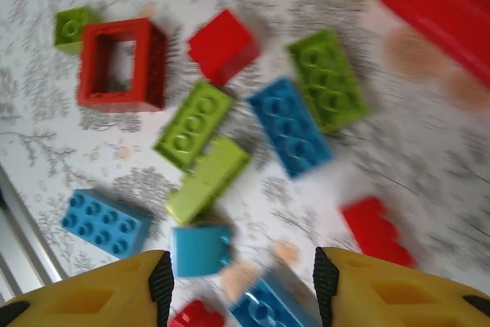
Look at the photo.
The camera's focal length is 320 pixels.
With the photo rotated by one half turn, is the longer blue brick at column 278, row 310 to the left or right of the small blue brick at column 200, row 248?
left
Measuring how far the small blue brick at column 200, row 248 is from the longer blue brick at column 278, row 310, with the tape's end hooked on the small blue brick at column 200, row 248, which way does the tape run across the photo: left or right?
right
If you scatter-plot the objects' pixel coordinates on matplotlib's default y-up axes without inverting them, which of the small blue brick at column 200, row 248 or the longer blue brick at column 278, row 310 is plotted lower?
the small blue brick
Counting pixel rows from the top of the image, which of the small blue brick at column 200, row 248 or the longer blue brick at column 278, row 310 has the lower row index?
the small blue brick
